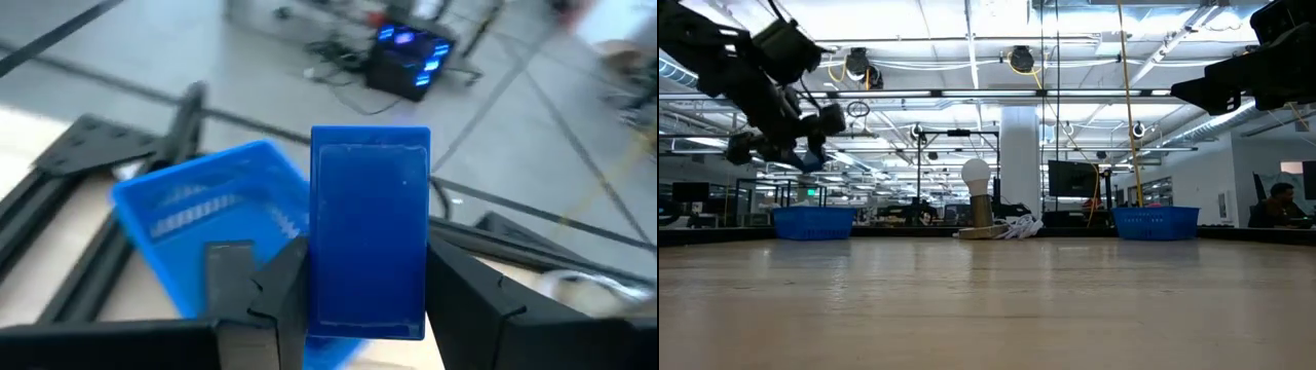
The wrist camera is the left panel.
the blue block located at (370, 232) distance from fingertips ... 1.8 cm.
